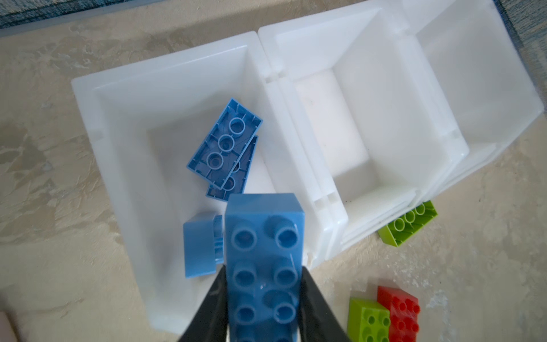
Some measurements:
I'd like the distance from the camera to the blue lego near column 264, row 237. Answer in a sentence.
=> I'd estimate 0.071 metres.
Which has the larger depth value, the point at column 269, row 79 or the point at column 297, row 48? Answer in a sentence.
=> It's the point at column 297, row 48.
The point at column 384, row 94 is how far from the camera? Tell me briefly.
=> Around 0.183 metres.
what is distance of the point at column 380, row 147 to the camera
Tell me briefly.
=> Roughly 0.208 metres.
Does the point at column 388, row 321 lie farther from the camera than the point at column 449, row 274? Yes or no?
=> no
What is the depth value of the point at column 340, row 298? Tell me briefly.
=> 0.203 metres.
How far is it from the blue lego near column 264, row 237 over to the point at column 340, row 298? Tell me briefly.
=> approx 0.190 metres
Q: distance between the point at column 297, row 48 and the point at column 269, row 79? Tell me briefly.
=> 0.049 metres or so.
